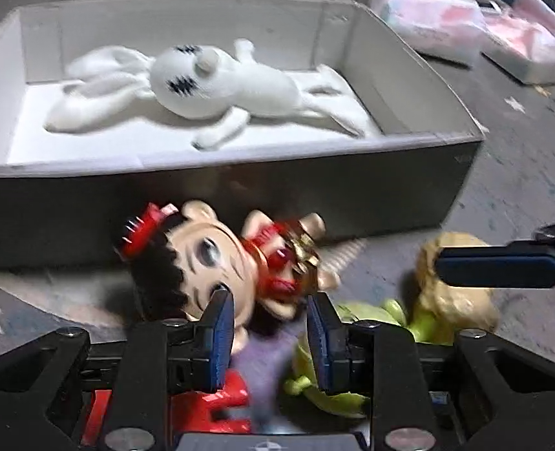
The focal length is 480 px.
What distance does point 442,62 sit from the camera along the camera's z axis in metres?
0.47

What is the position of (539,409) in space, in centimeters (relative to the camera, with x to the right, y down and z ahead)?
(4.1, 3.0, 6.4)

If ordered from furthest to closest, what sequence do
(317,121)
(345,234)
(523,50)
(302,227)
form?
1. (523,50)
2. (317,121)
3. (345,234)
4. (302,227)

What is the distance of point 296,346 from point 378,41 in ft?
0.82

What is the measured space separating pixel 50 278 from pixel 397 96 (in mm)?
259

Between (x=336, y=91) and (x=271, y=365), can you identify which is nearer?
(x=271, y=365)

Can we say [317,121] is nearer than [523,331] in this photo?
No

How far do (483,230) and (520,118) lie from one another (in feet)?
0.60

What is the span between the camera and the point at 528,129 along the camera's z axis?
1.324ft

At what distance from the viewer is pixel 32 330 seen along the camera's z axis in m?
0.21

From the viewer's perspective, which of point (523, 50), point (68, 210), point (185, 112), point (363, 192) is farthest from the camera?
point (523, 50)

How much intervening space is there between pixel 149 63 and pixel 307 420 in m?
0.25

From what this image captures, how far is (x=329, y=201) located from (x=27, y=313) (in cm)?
16.5

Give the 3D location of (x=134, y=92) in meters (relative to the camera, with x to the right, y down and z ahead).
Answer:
(-0.096, -0.088, 0.303)

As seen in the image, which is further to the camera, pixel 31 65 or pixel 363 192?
pixel 31 65

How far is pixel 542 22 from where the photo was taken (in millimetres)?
468

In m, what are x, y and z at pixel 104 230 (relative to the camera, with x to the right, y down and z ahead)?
(-0.082, 0.003, 0.220)

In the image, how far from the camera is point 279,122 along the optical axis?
33.6cm

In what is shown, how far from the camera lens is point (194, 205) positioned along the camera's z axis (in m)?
0.21

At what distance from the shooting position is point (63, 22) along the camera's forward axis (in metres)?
0.31

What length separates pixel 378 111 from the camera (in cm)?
35.8

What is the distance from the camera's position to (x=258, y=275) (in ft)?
0.69

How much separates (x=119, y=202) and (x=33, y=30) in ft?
0.65
